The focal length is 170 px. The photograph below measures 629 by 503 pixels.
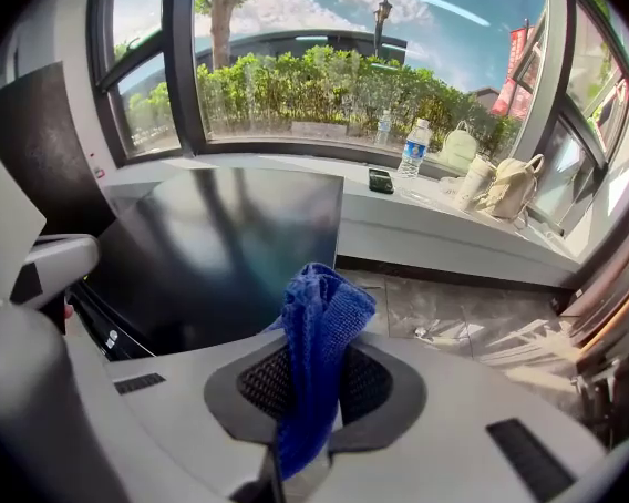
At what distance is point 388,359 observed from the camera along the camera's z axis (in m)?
0.062

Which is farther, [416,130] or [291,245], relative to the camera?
[416,130]

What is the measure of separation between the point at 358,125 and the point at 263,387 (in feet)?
2.803

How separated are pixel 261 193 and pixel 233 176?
0.344 feet

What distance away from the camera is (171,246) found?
0.602ft

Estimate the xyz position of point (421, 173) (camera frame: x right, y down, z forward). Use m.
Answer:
(0.474, -0.345, 0.622)

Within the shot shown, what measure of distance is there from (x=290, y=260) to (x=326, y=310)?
9.8 cm

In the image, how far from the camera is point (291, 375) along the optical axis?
0.079m

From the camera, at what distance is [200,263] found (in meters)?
0.171

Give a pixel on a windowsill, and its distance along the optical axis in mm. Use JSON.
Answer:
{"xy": [459, 225], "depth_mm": 451}

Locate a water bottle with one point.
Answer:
(413,146)

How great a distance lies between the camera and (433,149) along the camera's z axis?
61.5 cm

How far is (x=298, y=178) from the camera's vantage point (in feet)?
0.989

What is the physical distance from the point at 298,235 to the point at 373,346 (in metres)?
0.149

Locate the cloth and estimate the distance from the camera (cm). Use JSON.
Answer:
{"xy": [319, 336], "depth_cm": 7.7}

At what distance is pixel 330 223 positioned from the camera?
0.716 feet

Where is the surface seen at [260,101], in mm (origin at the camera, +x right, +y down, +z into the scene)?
(-247, -672, 579)

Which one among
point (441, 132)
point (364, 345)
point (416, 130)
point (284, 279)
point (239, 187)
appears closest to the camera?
point (364, 345)

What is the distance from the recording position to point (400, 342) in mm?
74

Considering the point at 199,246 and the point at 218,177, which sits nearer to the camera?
the point at 199,246
